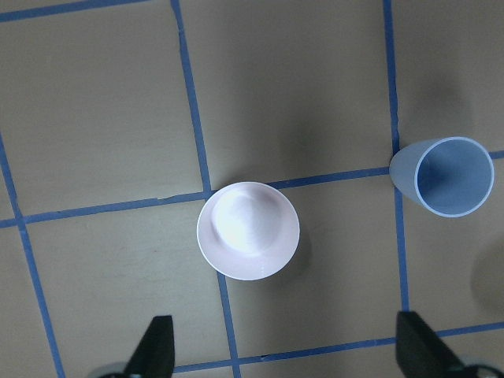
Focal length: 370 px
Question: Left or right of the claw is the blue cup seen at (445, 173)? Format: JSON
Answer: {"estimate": "right"}

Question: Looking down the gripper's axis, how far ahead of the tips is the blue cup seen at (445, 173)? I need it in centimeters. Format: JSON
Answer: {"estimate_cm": 28.2}

